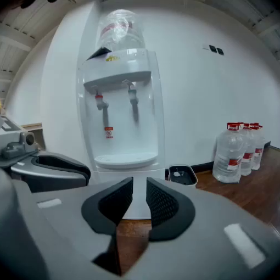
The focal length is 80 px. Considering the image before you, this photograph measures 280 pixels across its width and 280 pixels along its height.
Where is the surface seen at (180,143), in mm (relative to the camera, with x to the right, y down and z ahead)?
(339, 26, 653)

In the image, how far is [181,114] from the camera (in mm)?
598

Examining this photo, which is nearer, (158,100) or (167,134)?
(158,100)

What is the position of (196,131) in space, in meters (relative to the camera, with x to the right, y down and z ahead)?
(0.482, -0.067, 0.626)

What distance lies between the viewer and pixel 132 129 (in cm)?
29.2

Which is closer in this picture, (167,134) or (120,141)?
(120,141)

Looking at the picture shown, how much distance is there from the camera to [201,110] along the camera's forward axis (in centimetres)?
57.9

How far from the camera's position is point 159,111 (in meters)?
0.248

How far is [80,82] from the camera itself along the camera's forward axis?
0.743ft

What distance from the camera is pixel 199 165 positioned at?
690 mm

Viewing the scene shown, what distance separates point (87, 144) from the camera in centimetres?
28.2

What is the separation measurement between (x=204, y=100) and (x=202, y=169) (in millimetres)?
662

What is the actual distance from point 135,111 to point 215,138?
82.0cm

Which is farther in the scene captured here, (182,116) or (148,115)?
(182,116)

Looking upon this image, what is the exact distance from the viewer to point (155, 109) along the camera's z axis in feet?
0.813

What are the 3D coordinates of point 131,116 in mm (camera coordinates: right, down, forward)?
(-28, -81, 282)

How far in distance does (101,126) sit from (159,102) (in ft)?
0.731

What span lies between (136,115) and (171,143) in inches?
18.85

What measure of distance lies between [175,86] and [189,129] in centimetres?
36.7

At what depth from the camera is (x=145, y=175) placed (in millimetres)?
302

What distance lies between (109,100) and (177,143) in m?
0.599
